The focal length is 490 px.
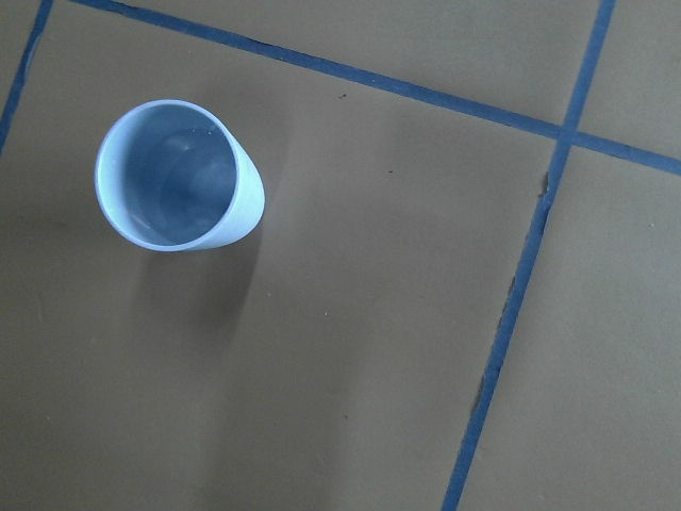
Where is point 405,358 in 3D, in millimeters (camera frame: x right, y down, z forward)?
(45, 73, 344)

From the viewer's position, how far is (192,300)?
35.7 cm

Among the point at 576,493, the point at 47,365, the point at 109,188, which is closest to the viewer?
the point at 109,188

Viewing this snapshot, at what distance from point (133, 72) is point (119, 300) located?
0.170m

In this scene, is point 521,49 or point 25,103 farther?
point 25,103

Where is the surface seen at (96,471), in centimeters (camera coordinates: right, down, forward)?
(-17.9, 15.8, 35.8)

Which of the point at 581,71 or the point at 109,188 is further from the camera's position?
the point at 581,71

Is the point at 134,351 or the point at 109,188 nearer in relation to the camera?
the point at 109,188

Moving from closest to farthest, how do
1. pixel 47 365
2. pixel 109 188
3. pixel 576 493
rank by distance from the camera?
pixel 109 188 → pixel 576 493 → pixel 47 365

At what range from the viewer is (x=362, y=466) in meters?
0.344

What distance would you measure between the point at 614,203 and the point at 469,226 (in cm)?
9.9

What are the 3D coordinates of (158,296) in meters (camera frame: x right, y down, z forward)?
(-0.134, 0.031, 0.359)

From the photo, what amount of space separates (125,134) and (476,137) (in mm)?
227

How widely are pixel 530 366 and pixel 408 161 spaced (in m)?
0.165

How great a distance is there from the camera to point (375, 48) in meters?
0.354

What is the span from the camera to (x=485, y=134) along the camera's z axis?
34.5 cm

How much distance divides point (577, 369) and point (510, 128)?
17.3cm

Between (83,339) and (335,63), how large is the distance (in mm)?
273

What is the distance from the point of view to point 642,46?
33.9 centimetres

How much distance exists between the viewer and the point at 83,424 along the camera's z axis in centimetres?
36.0

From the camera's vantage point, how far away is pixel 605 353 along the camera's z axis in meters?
0.334

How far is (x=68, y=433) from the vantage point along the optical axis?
1.181 feet

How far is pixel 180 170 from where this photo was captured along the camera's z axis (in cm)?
33.3
